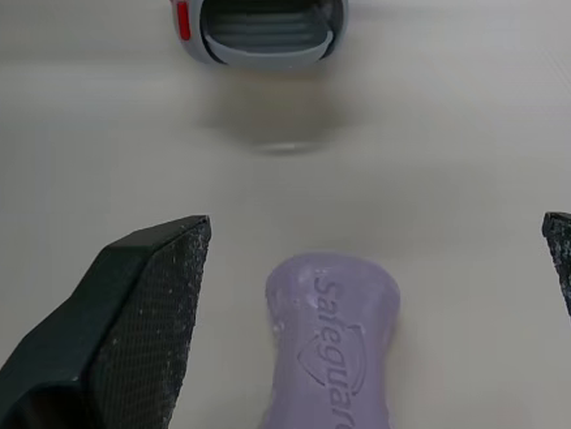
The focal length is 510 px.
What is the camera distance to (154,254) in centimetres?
7.6

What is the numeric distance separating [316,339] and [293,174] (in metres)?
0.11

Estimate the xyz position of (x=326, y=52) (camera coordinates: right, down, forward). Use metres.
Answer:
(0.020, -0.077, 0.240)

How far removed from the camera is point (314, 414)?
6.11 inches

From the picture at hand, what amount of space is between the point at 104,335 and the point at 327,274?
5.16 inches

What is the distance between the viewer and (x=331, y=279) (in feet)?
0.61

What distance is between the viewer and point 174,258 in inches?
3.34

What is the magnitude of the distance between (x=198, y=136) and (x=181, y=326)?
20.0 cm

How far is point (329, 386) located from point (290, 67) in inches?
5.58

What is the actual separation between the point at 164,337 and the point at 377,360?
10.7 cm

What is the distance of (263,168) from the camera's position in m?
0.27

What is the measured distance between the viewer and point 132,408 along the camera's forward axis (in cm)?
6.8

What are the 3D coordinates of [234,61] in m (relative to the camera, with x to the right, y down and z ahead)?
(-0.023, -0.069, 0.230)

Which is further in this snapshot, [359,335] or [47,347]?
[359,335]

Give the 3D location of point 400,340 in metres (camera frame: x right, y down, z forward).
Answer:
(0.045, 0.050, 0.199)

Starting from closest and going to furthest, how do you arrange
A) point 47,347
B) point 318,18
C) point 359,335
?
1. point 47,347
2. point 359,335
3. point 318,18

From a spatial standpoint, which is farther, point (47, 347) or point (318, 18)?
point (318, 18)

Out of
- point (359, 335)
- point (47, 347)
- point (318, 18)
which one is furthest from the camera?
point (318, 18)

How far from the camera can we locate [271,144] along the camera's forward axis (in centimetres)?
27.6

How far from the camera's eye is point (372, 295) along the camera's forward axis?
183 mm

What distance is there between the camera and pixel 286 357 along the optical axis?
0.559 ft

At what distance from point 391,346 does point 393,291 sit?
2.5 centimetres
